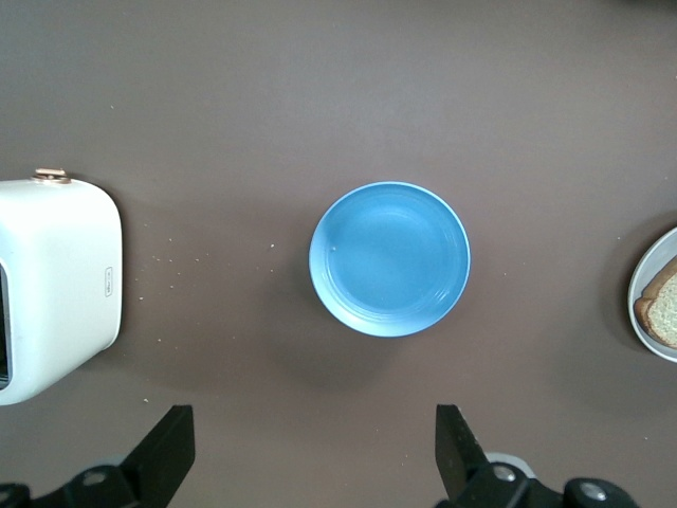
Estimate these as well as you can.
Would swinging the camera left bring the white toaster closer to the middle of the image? Yes.
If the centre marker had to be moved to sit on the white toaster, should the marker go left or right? Left.
